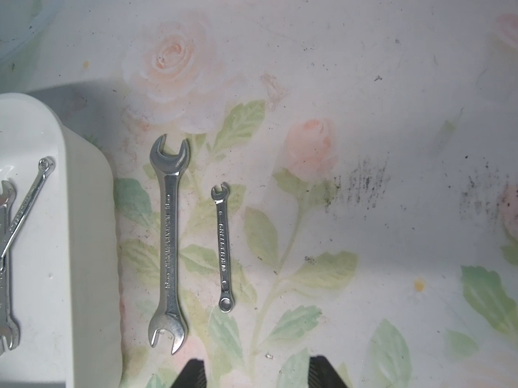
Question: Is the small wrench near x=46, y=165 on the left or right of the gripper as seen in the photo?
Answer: left

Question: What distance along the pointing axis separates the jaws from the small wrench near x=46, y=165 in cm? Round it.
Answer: 18

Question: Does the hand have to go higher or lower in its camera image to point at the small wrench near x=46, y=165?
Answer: up

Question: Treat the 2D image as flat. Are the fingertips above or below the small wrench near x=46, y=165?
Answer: below

